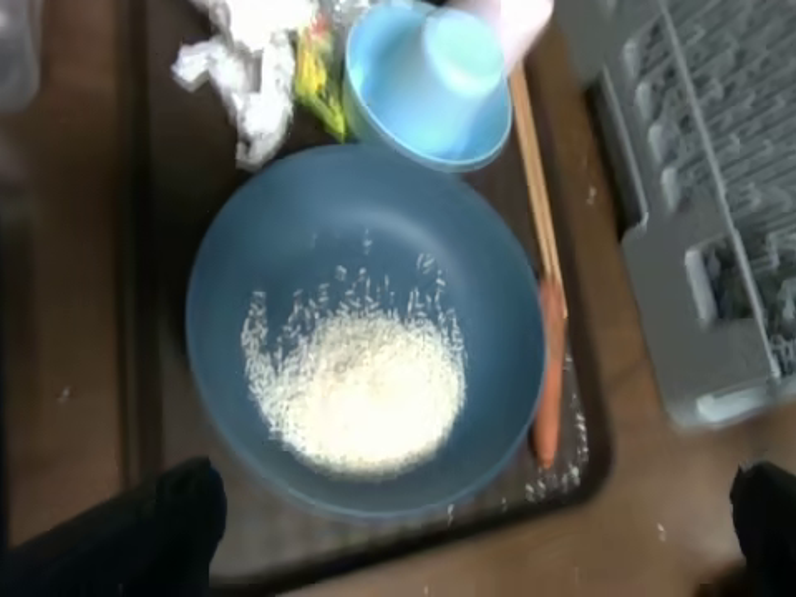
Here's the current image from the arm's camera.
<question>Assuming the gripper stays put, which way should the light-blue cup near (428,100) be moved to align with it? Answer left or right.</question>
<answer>Right</answer>
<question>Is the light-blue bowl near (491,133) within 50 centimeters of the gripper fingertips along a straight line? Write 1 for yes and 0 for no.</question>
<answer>1</answer>
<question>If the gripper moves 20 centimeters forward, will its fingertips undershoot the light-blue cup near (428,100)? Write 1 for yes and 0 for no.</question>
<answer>1</answer>
